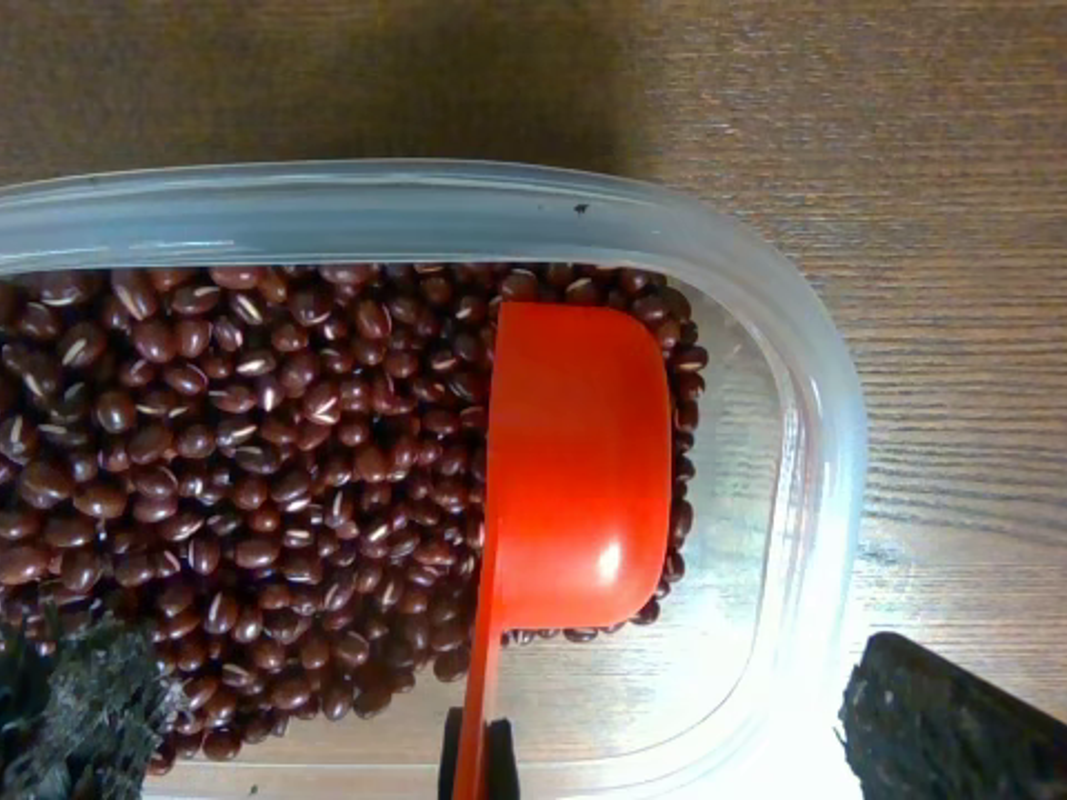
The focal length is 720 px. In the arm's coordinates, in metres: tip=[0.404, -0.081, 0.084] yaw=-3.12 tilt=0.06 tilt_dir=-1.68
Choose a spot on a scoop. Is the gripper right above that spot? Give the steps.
Scoop: pixel (576, 452)
Spot straight below the gripper: (512, 570)
Offset right in the picture ≈ 0.009 m
Offset up in the picture ≈ 0.019 m
Picture right, in the arm's axes = (cos(yaw), sin(yaw)) = (cos(-3.12), sin(-3.12)) = (-1.000, -0.022)
Picture up, in the arm's axes = (-sin(yaw), cos(yaw)) = (0.022, -1.000)
Move = offset right × picture right + offset up × picture up = 0.009 × (-1.000, -0.022) + 0.019 × (0.022, -1.000) = (-0.009, -0.019) m
New position = tip + move = (0.404, -0.081) + (-0.009, -0.019) = (0.395, -0.100) m
Distance to move = √((-0.009)² + (-0.019)²) = 0.021 m
Lined up (within 0.02 m)? 0.021 ≥ 0.02, so no
